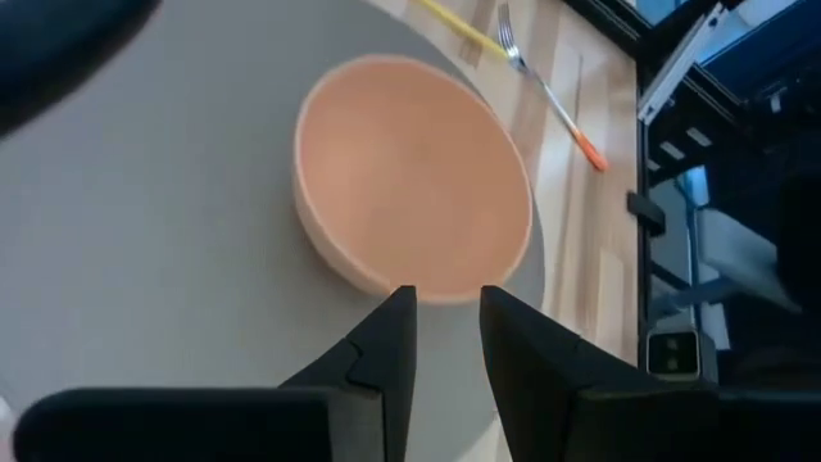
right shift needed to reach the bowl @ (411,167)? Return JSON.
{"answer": false}
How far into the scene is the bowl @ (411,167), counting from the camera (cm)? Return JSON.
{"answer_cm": 29}
